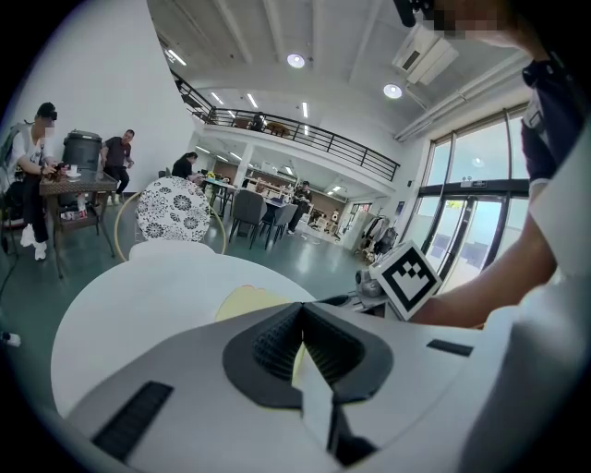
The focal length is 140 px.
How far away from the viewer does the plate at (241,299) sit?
19.7 cm
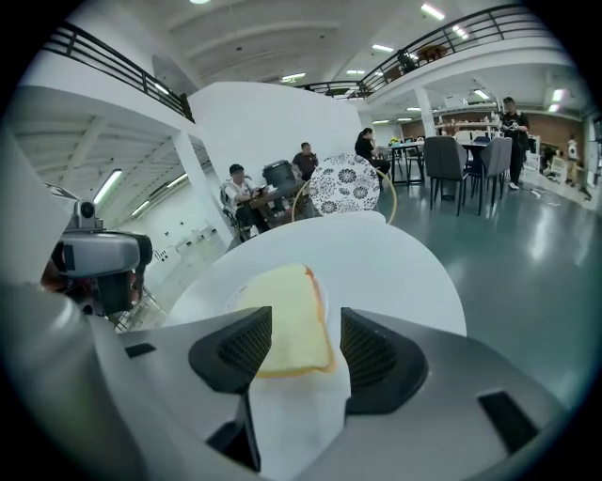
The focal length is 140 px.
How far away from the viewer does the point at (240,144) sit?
258.4 cm
